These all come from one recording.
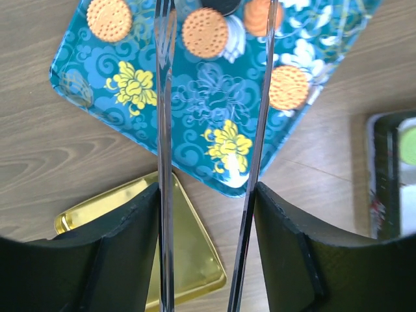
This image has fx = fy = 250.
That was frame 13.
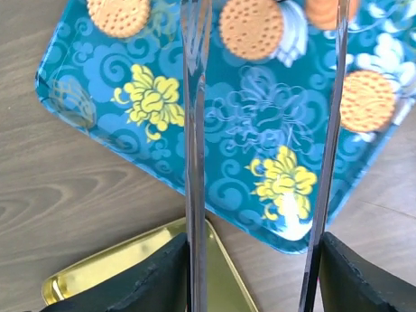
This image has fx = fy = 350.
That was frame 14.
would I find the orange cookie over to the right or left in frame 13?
left

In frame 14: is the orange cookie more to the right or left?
left

